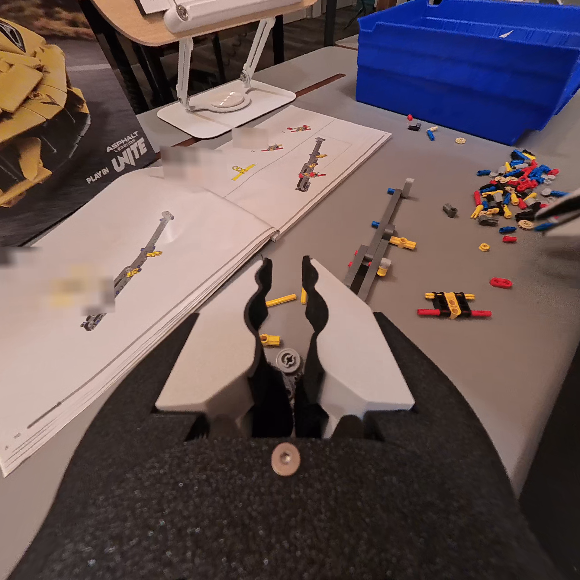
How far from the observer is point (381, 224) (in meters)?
0.25

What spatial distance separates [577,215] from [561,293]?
0.07m

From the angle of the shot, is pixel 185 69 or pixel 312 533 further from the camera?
pixel 185 69

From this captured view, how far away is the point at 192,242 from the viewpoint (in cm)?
24.8

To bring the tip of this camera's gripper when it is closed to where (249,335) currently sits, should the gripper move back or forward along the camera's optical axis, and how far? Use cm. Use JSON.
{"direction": "back", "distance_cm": 6.8}

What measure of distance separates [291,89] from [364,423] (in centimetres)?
61.2

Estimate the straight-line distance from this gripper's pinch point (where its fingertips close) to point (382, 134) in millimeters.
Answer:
334

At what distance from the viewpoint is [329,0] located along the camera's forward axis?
0.59m

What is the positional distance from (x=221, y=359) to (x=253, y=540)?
0.144 ft

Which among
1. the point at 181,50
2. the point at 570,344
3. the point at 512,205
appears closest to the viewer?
the point at 570,344

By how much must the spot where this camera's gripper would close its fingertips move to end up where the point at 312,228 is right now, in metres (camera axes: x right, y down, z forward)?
(0.024, -0.052, 0.113)

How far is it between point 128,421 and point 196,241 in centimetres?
21.2

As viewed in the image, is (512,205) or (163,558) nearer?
(163,558)

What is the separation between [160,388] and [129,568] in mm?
36

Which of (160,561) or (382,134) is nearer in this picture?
(160,561)

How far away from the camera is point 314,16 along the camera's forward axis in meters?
3.85

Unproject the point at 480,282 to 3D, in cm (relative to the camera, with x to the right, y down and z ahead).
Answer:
(17.1, -0.7, 21.8)

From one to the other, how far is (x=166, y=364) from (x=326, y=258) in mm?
190

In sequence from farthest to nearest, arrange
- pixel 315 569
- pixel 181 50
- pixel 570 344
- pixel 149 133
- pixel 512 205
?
pixel 149 133
pixel 181 50
pixel 512 205
pixel 570 344
pixel 315 569

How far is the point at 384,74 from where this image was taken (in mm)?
384

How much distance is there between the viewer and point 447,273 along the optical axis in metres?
0.23

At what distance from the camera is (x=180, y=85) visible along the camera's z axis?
0.40m

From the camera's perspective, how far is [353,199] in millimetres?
290

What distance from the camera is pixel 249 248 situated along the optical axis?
23.4 centimetres

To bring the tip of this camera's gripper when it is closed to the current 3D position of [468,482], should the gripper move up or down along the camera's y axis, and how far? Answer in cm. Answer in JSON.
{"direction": "down", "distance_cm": 5.4}

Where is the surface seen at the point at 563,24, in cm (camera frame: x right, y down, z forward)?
(40.4, -39.2, 35.9)

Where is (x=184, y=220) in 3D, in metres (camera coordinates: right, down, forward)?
(-0.113, -0.074, 0.261)
